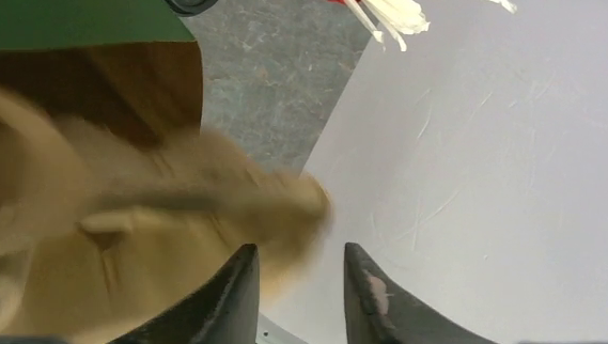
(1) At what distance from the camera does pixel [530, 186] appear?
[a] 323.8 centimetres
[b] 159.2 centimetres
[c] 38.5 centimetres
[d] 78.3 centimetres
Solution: [d] 78.3 centimetres
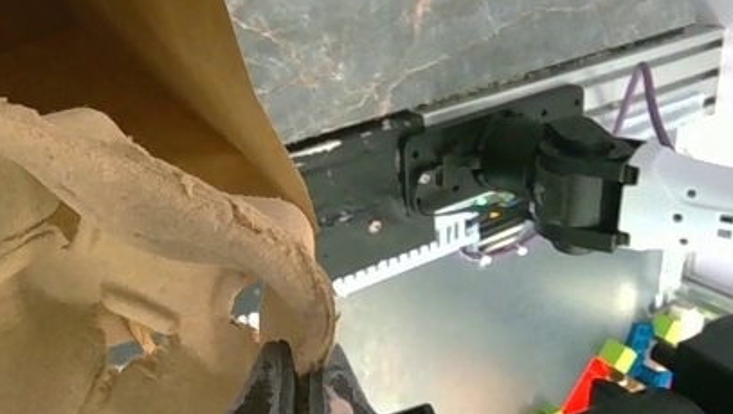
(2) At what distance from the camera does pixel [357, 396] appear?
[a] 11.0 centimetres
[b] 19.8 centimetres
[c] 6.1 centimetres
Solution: [a] 11.0 centimetres
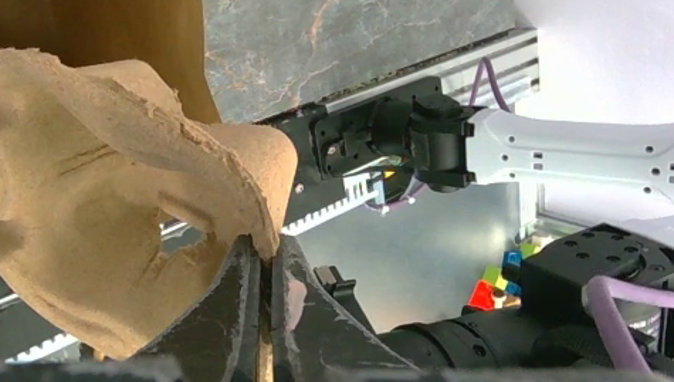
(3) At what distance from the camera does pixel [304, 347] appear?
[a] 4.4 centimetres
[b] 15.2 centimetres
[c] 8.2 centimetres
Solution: [c] 8.2 centimetres
